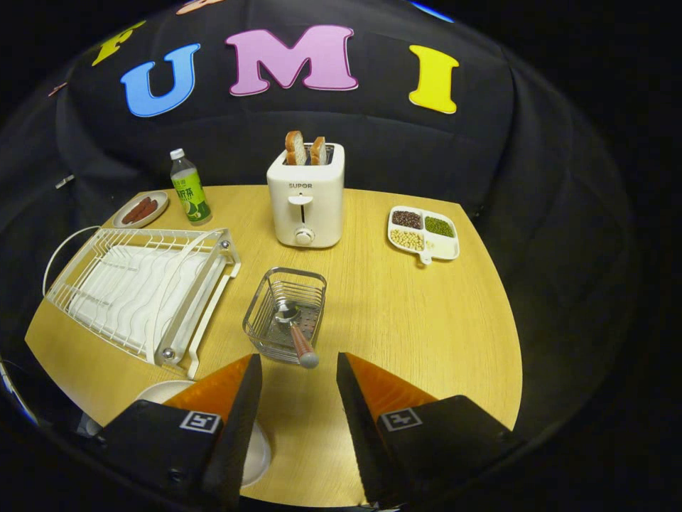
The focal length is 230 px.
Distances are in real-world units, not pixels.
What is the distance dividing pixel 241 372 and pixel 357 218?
0.459m

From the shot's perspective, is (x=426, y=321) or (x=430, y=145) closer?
(x=426, y=321)

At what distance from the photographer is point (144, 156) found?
1.749 feet

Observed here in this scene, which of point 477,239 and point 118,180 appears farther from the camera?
point 118,180

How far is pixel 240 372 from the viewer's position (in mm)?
103

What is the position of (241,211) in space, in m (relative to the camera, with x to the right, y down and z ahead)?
(-0.241, -0.128, 0.525)

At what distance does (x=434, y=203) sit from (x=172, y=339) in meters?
0.684

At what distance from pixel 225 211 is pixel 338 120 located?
427 mm

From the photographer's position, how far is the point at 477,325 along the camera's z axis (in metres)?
0.326

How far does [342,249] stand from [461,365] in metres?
0.314

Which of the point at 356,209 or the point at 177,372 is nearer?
the point at 177,372

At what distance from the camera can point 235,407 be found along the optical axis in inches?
2.79

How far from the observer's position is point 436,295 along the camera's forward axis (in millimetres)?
372

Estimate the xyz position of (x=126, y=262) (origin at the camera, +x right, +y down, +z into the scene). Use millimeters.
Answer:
(-478, 9, 360)

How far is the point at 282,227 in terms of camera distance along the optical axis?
40.3 centimetres

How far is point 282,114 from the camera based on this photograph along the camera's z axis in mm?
524

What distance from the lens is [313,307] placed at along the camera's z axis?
1.042 feet

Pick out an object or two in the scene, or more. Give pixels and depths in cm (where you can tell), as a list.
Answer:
- white toaster (306, 203): 33.9 cm
- white plate (165, 390): 19.3 cm
- white dish rack (143, 288): 31.7 cm
- green bottle (190, 187): 40.2 cm
- small wire basket (276, 284)
- spoon (296, 331)
